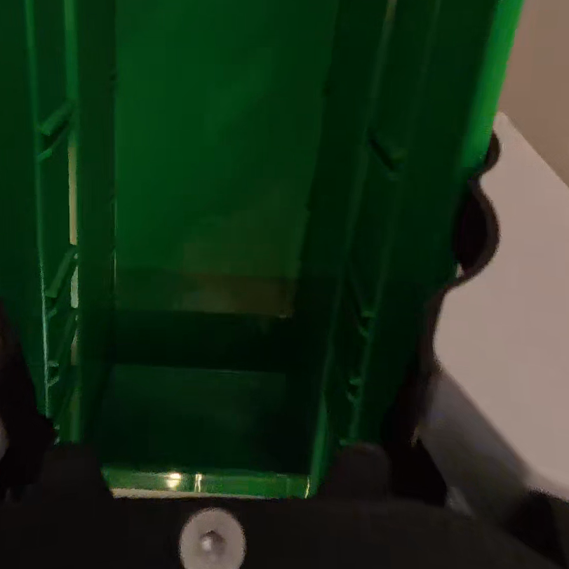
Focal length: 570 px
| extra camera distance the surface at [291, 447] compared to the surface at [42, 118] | 117 millimetres |
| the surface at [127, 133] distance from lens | 194 millimetres |
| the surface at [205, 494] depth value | 232 millimetres |
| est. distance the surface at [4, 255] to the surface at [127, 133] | 88 millimetres |
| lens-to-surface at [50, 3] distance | 118 millimetres |
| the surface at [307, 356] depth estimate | 228 millimetres |
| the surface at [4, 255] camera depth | 121 millimetres |
